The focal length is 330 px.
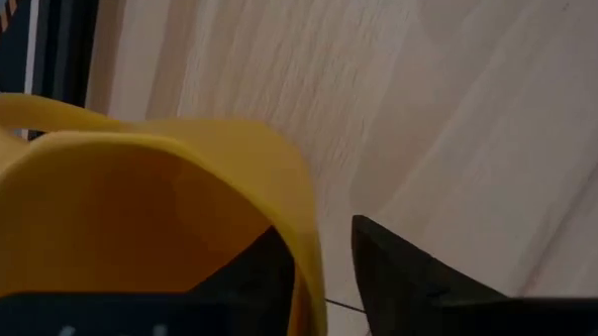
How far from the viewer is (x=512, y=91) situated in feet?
0.47

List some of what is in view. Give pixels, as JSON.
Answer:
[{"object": "handle", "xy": [13, 117]}, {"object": "cup", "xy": [196, 228]}]

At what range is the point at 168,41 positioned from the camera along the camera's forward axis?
0.16m

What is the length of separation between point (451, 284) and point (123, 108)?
0.17 meters

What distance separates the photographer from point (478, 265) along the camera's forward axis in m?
0.17

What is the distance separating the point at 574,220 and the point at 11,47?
0.30 m

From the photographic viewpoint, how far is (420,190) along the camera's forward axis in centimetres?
15.7

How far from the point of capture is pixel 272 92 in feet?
0.50

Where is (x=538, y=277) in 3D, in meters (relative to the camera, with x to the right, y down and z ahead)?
(0.123, 0.056, 0.164)

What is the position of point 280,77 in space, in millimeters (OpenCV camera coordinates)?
(-8, -41, 150)

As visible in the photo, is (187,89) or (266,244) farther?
(187,89)

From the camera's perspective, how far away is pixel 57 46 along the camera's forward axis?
6.72 inches

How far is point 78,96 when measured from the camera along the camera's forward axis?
0.585ft

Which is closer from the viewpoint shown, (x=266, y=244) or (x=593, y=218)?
(x=266, y=244)

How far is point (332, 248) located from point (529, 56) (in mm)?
124

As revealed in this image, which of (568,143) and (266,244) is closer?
(266,244)

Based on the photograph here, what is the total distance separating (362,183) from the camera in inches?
6.22

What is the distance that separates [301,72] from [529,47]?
0.10 meters
